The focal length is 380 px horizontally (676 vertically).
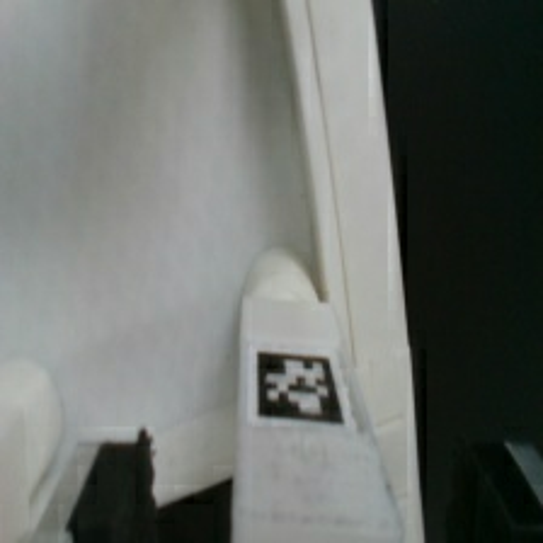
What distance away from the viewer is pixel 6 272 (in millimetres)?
157

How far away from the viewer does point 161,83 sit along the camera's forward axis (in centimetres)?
15.0

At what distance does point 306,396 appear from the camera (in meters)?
0.080

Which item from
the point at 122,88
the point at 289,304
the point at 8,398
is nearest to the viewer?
the point at 289,304

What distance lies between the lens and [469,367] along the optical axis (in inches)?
7.08

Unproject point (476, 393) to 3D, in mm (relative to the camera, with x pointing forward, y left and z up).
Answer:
(182, -95, -34)

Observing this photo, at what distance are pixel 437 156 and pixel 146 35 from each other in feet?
0.402

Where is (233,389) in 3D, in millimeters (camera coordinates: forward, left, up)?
(170, 18, -30)

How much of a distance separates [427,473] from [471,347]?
40 mm

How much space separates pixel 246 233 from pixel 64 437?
3.64 inches

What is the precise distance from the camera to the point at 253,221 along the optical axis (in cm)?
16.0

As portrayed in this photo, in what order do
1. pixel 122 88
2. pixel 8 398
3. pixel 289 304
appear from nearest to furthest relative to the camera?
pixel 289 304 < pixel 8 398 < pixel 122 88

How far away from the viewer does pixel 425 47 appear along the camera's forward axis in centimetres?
15.8

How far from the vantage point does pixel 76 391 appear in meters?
0.165

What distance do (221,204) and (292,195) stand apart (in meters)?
0.029

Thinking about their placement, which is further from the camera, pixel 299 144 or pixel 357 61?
pixel 299 144

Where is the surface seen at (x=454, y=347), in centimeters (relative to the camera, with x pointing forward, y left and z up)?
(17.8, -8.3, -2.1)

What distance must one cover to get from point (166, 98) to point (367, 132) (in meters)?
0.078

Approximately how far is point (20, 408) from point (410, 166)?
155mm

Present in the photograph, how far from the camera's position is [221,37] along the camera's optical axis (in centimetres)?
14.9

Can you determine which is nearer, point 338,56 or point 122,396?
point 338,56

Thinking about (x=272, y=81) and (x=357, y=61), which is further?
(x=272, y=81)

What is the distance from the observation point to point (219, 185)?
0.157 metres
